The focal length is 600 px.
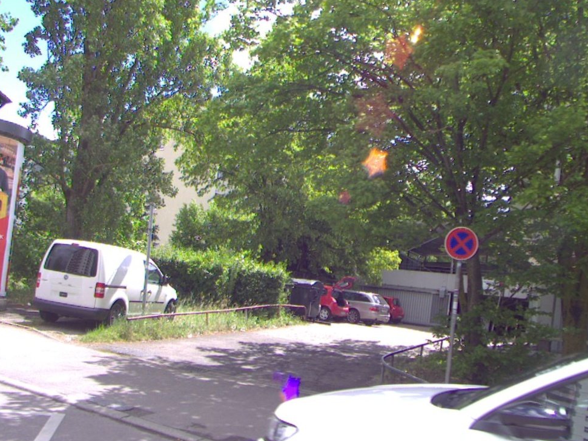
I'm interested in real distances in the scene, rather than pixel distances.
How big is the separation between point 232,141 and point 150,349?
5.39 meters

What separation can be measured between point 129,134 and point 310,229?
16.4 meters

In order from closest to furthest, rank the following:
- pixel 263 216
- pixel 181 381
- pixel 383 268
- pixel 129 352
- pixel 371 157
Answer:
1. pixel 371 157
2. pixel 181 381
3. pixel 129 352
4. pixel 263 216
5. pixel 383 268

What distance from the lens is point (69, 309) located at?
12.3 metres

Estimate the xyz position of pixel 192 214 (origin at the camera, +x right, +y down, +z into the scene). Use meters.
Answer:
(-7.61, -0.39, 45.16)

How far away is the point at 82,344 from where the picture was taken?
36.5 feet

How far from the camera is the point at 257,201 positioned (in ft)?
86.1

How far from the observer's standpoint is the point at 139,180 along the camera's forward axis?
19.2 m

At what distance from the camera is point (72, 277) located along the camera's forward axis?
41.1 feet

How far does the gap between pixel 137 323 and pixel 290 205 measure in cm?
1692

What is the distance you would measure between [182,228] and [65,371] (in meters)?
39.7

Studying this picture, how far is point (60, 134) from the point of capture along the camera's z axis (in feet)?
60.0

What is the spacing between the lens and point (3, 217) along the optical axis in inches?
543

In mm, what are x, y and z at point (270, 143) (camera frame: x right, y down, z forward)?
(-343, -1058, 8878)

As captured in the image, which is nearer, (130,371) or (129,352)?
(130,371)

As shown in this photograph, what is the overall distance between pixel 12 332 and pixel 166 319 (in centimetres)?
387

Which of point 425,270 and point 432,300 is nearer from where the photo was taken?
point 432,300

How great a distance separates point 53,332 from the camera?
11556 mm

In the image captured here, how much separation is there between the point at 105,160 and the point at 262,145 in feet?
31.8

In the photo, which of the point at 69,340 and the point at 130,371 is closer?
the point at 130,371

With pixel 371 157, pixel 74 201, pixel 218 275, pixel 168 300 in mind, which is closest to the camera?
pixel 371 157

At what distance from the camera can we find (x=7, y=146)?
13.9 m

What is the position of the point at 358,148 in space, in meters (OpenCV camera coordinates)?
(0.70, -0.74, 6.62)
